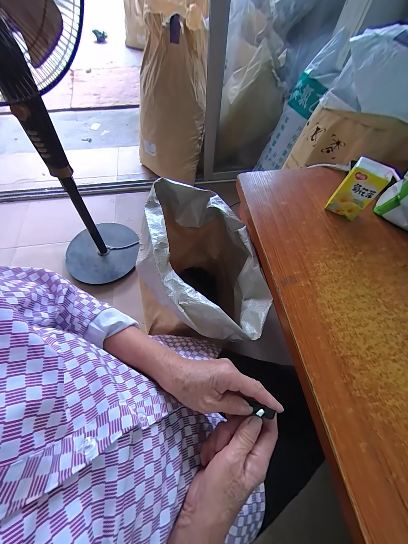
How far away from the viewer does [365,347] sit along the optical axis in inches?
13.93

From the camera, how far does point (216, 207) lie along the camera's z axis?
1.795ft

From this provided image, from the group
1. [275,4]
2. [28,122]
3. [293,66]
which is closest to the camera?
[28,122]

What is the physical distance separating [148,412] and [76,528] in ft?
0.327

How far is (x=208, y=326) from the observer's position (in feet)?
1.426

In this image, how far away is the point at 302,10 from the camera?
3.507ft

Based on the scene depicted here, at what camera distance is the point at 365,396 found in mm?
321

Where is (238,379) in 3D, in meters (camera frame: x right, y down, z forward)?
(0.042, 0.131, 0.261)

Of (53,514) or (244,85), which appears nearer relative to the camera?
(53,514)

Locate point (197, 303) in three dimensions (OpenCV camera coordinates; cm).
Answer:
(-1.3, 6.3, 43.2)

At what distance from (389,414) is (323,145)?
27.18 inches

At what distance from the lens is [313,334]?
361 mm

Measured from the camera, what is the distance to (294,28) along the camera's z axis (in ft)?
3.679

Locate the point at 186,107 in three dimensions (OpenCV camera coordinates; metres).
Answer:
(-0.084, -0.786, 1.023)

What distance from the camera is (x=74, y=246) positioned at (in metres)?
1.058

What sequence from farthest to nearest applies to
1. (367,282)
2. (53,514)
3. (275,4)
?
(275,4)
(367,282)
(53,514)

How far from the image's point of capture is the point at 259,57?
2.884 ft

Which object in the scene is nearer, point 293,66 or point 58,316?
point 58,316

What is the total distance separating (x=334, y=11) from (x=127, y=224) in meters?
1.388

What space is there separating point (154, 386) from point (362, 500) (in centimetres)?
29.4

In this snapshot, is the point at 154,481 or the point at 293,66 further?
the point at 293,66

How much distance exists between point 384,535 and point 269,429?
6.92 inches

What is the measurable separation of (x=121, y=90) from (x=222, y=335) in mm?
2116
